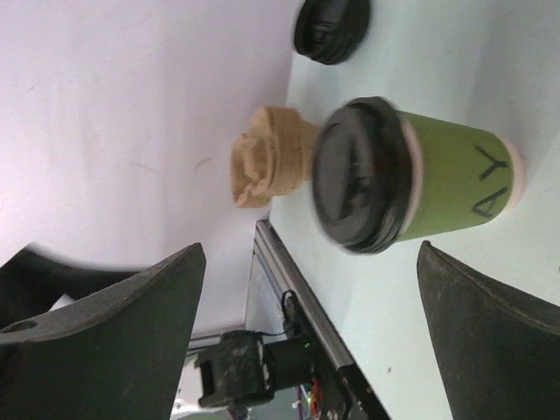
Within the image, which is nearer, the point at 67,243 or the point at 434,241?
the point at 434,241

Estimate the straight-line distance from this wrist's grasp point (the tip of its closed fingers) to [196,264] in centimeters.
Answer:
4.3

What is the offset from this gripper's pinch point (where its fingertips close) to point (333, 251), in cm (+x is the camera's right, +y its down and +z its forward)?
(5.6, 3.5, 32.3)

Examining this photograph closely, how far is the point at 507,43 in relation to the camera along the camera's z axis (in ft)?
0.768

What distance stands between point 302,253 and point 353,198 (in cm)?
37.0

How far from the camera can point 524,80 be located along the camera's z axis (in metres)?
0.224

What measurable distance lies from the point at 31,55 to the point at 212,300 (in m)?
0.536

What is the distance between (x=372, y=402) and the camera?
1.339 feet

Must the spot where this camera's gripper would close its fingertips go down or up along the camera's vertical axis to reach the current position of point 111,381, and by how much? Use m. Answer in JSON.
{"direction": "down", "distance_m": 0.020}

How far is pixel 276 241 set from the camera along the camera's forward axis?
697mm

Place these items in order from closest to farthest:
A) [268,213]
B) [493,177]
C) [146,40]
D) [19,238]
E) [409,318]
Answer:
[493,177] < [409,318] < [146,40] < [19,238] < [268,213]

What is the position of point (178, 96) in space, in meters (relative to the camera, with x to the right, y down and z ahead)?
(-0.158, -0.178, 0.609)

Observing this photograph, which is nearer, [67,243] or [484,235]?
[484,235]

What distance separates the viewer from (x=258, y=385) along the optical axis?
452mm

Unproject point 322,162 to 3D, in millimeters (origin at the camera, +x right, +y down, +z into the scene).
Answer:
(27, -30, 236)

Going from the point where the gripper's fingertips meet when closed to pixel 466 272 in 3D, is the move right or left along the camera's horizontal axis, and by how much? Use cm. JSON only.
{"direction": "right", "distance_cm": 4.3}

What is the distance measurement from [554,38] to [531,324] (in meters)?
0.214

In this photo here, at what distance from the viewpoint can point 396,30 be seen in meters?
0.342

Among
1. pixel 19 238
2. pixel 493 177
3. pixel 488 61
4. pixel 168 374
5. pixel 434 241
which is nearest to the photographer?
pixel 168 374

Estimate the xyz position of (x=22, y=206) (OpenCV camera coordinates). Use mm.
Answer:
(-395, -6, 614)

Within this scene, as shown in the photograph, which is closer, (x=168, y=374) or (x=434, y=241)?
(x=168, y=374)

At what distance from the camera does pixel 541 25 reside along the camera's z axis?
213 millimetres

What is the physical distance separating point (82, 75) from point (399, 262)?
19.78 inches

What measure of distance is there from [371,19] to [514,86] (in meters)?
0.196

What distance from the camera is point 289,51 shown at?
62.3 cm

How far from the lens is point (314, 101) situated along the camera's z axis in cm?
50.8

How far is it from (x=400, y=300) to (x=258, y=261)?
43.5cm
